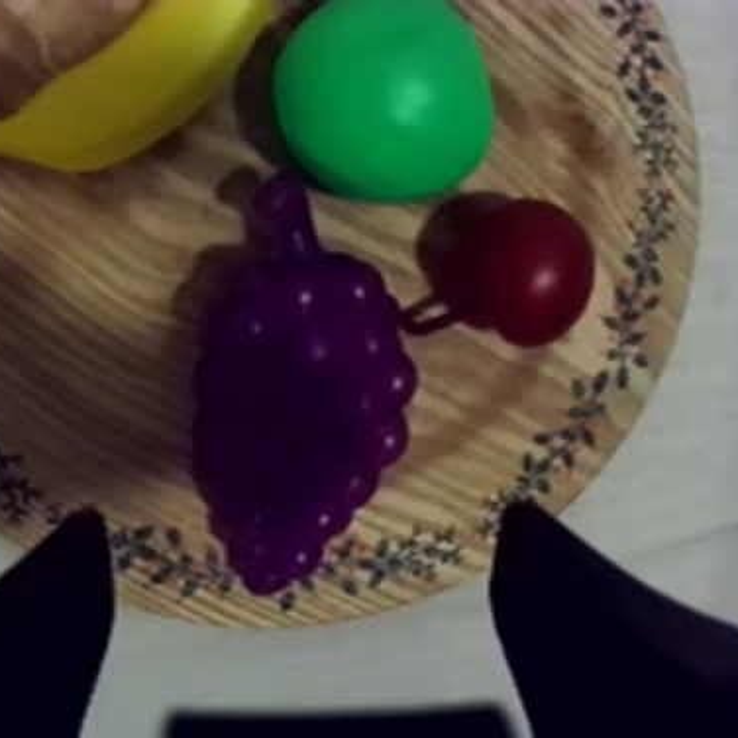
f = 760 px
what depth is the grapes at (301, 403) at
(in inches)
The estimated depth of the grapes at (301, 403) from the camera is 8.7 in.

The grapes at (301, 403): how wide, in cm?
A gripper closing on the grapes at (301, 403) needs an opening of about 6.8 cm.

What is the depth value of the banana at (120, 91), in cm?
Relative to the camera, the banana at (120, 91) sits at a depth of 21.1 cm.

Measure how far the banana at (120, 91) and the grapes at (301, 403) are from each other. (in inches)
The estimated distance from the grapes at (301, 403) to the banana at (120, 91) is 4.2 in.

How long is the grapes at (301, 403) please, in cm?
The physical length of the grapes at (301, 403) comes to roughly 12.9 cm.

